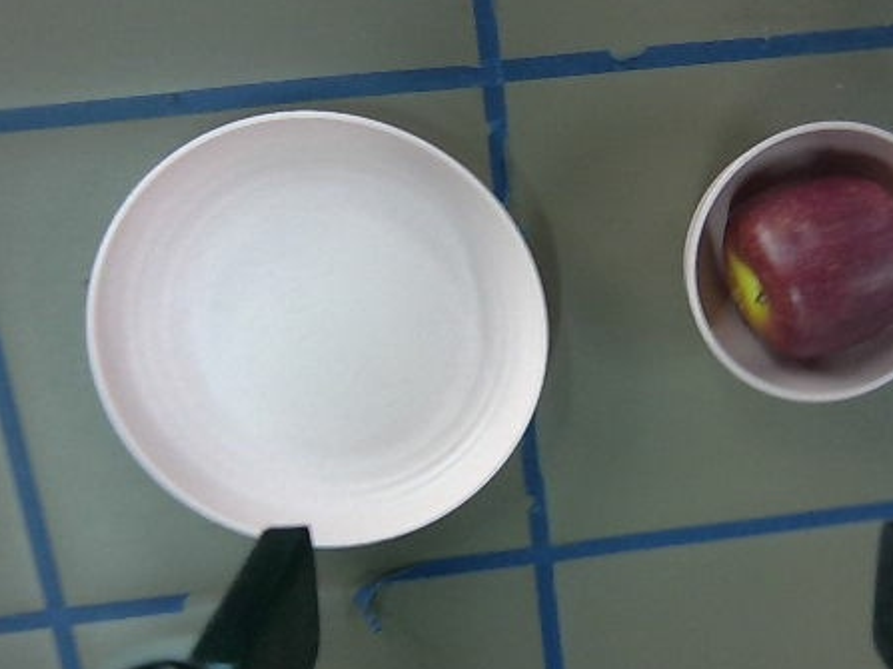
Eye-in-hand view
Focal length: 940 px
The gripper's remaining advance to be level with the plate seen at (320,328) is 26.9 cm.
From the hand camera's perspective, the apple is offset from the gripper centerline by 1.3 cm up.
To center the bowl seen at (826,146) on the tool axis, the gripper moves 11.3 cm right and 6.3 cm up.
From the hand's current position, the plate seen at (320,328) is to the left.
